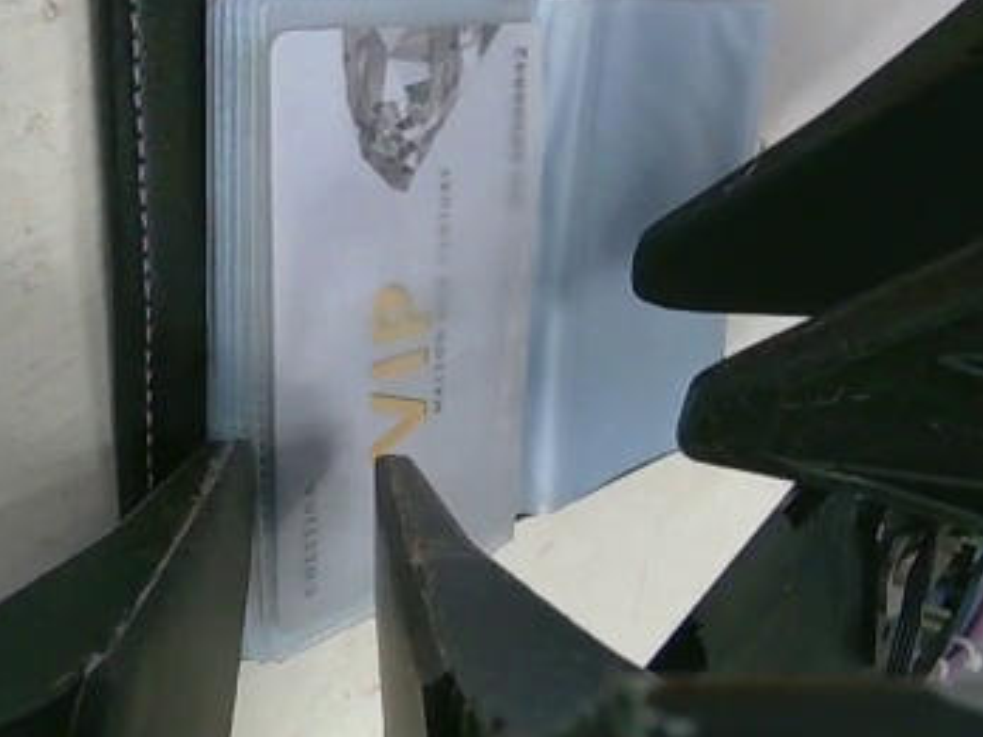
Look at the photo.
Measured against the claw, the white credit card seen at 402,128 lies right.
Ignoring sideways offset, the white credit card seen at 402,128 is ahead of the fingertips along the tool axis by 42 millimeters.
